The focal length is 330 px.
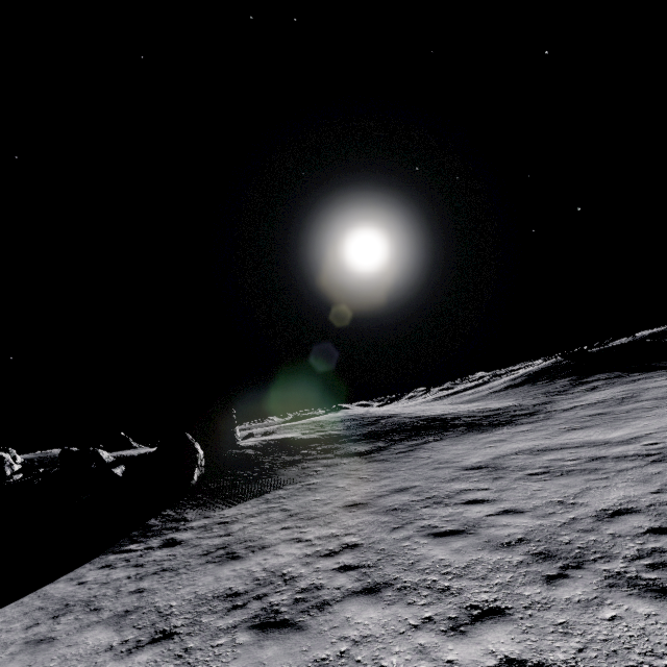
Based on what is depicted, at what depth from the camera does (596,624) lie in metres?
4.06

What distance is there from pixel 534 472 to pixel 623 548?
5.17 metres

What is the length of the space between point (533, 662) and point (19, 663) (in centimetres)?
928

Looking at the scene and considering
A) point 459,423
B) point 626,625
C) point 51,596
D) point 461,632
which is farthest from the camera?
point 459,423

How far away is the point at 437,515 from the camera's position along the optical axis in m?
8.87

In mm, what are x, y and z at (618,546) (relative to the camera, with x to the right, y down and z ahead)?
(4781, 3575, 5594)

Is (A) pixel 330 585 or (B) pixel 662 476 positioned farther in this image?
(B) pixel 662 476

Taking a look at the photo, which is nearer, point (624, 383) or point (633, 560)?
point (633, 560)

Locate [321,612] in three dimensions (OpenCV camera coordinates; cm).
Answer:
(-21, 483, 578)

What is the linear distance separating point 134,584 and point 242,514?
186 inches

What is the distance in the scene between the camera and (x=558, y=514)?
7266 millimetres

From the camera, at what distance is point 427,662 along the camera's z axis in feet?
13.5

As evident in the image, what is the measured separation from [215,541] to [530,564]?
959 cm

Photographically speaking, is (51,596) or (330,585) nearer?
(330,585)

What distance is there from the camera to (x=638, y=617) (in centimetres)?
401

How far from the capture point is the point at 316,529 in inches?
391

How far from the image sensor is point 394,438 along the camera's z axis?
21.0 meters

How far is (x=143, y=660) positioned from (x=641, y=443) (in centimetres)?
1401

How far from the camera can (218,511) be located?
14930mm

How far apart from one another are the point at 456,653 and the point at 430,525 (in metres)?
4.37

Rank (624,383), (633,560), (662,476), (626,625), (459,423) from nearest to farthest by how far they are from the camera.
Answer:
(626,625) → (633,560) → (662,476) → (459,423) → (624,383)

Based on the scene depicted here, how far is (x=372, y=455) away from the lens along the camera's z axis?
1819 cm

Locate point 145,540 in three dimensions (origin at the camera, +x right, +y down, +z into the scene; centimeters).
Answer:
(-750, 824, 1329)
